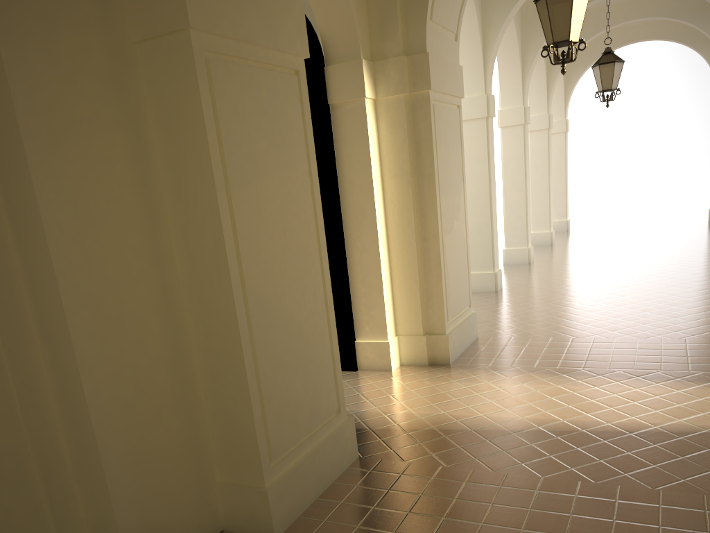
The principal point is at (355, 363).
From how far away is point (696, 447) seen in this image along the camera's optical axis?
5.37m

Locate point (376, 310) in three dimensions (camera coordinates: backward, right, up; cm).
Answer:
(-836, 30, 73)

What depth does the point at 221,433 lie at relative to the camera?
15.3ft

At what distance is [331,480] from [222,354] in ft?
5.62

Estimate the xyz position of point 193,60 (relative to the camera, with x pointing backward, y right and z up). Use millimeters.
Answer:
(-3796, -1008, 1891)

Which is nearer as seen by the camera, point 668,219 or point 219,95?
point 219,95

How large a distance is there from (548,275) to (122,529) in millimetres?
12584

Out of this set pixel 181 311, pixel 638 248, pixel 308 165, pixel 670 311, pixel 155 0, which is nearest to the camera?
pixel 155 0

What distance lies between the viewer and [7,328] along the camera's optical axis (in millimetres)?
3540

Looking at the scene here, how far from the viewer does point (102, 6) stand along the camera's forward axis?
3.70 m

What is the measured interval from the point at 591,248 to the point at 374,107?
12299 mm

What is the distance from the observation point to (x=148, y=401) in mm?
4130

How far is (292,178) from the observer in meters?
4.84

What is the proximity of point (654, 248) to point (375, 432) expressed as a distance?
13.6 metres

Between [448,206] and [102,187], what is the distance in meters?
5.57

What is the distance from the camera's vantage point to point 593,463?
530 centimetres

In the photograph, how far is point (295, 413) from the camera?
4.97 m

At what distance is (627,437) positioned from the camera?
572 cm

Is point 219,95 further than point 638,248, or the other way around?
point 638,248

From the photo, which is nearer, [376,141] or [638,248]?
[376,141]

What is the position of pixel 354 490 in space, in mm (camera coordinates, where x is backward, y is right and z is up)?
(-5308, -3, -1108)

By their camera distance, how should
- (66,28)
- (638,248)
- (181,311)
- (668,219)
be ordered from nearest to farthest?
(66,28) → (181,311) → (638,248) → (668,219)

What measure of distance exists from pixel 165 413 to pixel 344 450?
75.4 inches
